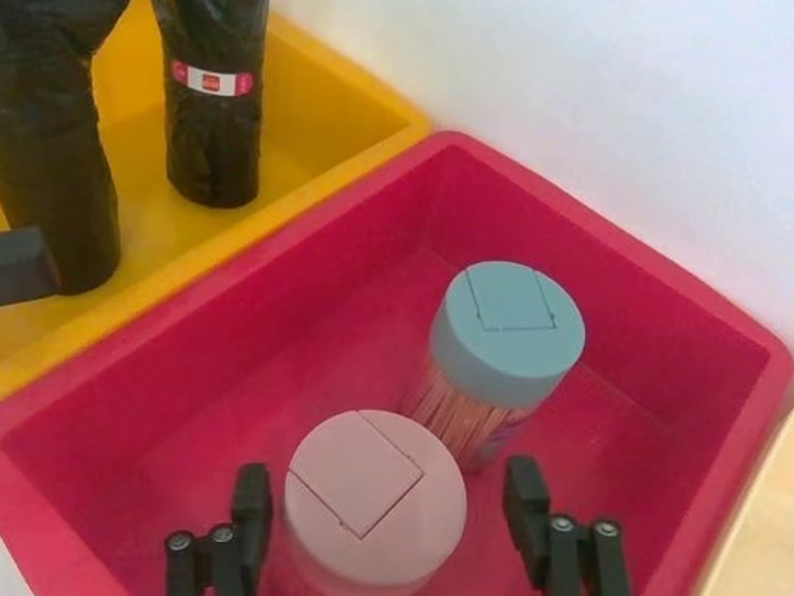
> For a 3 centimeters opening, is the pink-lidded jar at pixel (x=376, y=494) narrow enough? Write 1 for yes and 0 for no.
0
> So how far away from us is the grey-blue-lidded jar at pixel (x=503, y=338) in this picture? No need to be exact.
20 centimeters
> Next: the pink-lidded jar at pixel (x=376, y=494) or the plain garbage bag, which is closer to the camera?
the pink-lidded jar
